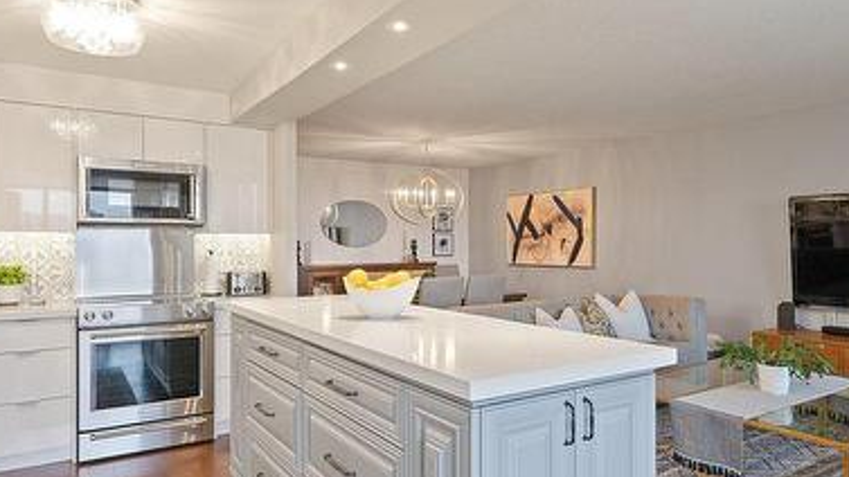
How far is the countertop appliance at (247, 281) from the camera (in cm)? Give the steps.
Opposite edges: (224, 284), (268, 283)
Physical size ≈ 32.9 cm
Size in pixels = sqrt((268 - 224)^2 + (284 - 283)^2) = 44 px
Focal length ≈ 600 px
Depth = focal length * physical size / size in pixels = 600 * 32.9 / 44 = 448.6 cm
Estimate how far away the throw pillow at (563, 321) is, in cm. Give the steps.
Opposite edges: (534, 320), (581, 320)
Physical size ≈ 34.0 cm
Size in pixels = 581 - 534 = 47 px
Depth = focal length * physical size / size in pixels = 600 * 34.0 / 47 = 434.0 cm
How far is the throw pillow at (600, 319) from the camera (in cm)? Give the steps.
Opposite edges: (593, 296), (606, 336)
Physical size ≈ 33.4 cm
Size in pixels = sqrt((606 - 593)^2 + (336 - 296)^2) = 42 px
Depth = focal length * physical size / size in pixels = 600 * 33.4 / 42 = 477.1 cm
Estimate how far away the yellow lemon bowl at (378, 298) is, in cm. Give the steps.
Opposite edges: (347, 298), (419, 285)
Physical size ≈ 29.7 cm
Size in pixels = sqrt((419 - 347)^2 + (298 - 285)^2) = 73 px
Depth = focal length * physical size / size in pixels = 600 * 29.7 / 73 = 244.1 cm
